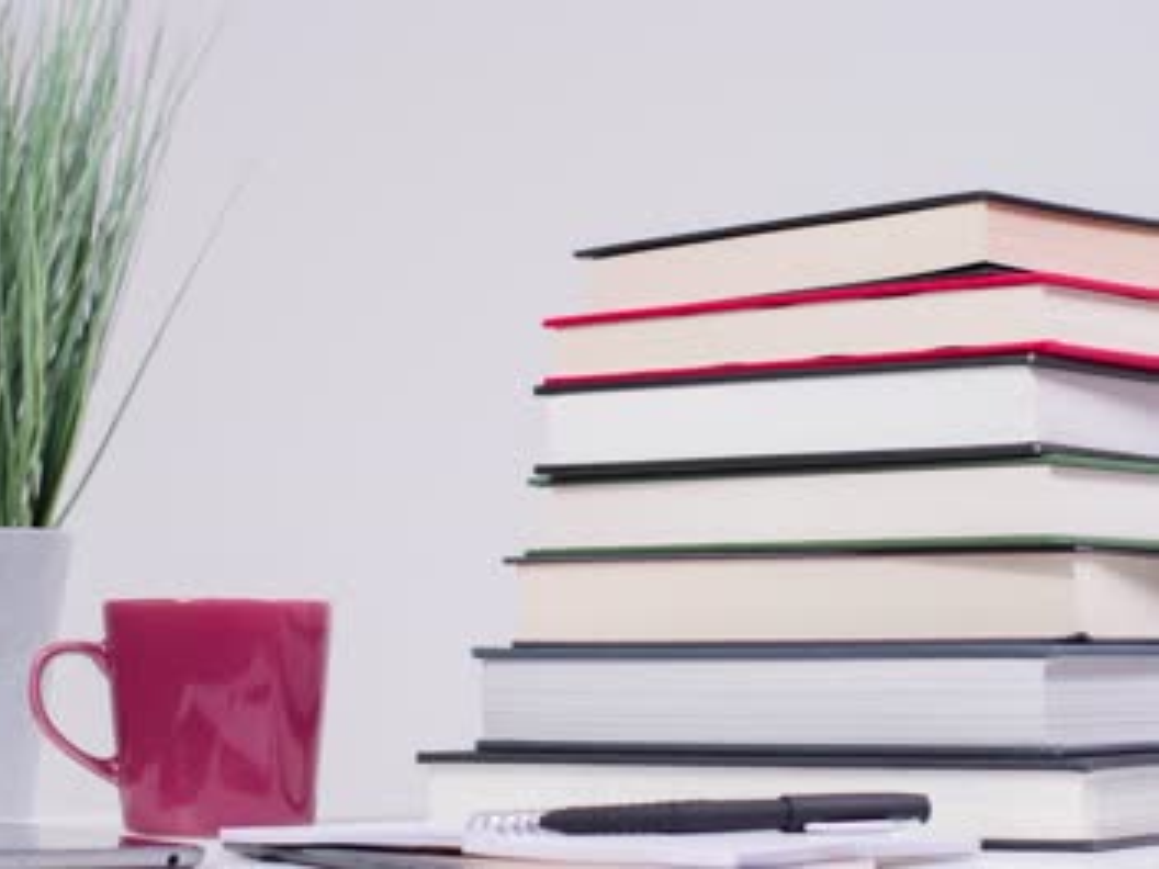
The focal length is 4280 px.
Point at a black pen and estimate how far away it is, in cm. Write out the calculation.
Pixel: (735, 814)
Edges: (541, 824), (926, 804)
Size in the image = √((926 - 541)² + (824 - 804)²) = 386 px
True size ≈ 13.6 cm
Distance = focal length · true size / size in the image = 4280 · 13.6 / 386 = 150.8 cm
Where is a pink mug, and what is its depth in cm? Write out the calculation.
Pixel: (205, 709)
Edges: (31, 709), (321, 709)
Size in the image = 321 - 31 = 290 px
True size ≈ 11.6 cm
Distance = focal length · true size / size in the image = 4280 · 11.6 / 290 = 171.2 cm
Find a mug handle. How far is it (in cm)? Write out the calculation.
Pixel: (47, 719)
Edges: (54, 643), (90, 771)
Size in the image = √((90 - 54)² + (771 - 643)²) = 133 px
True size ≈ 5.5 cm
Distance = focal length · true size / size in the image = 4280 · 5.5 / 133 = 177.0 cm
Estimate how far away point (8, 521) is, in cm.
182.5
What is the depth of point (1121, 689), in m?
1.60
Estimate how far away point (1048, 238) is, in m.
1.67
